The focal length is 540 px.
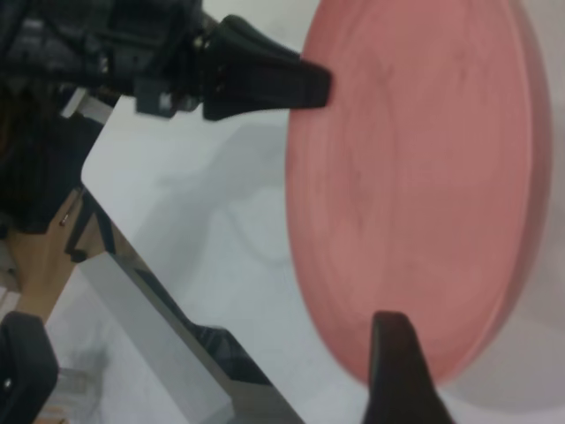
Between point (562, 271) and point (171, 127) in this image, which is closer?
point (562, 271)

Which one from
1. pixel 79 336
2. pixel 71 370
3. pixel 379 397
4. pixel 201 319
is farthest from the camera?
pixel 79 336

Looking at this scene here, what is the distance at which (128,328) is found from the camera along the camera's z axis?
1.183 metres

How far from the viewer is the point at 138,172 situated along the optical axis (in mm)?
655

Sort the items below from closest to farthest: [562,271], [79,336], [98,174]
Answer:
1. [562,271]
2. [98,174]
3. [79,336]

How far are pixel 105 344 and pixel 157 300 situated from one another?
5.82 inches

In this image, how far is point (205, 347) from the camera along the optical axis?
1122 mm

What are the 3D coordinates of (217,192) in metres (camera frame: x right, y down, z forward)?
(-0.060, -0.024, 0.538)

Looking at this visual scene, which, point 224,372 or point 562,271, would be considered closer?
point 562,271

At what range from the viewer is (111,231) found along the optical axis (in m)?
2.002

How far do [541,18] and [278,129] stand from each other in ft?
0.761

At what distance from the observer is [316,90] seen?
0.334m

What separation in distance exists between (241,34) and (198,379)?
824mm

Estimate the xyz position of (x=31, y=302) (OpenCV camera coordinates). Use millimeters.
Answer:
(-1177, 413, 2589)

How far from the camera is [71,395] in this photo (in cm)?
114.9

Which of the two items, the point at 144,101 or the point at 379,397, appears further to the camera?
the point at 144,101

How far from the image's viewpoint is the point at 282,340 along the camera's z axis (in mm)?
424

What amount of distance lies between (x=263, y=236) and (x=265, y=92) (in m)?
0.171

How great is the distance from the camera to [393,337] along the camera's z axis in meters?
0.109

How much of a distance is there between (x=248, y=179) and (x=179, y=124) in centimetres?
15.9

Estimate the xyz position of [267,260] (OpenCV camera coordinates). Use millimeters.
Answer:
(-9, 38, 462)

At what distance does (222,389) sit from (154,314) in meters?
0.296

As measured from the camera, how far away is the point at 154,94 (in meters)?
0.318
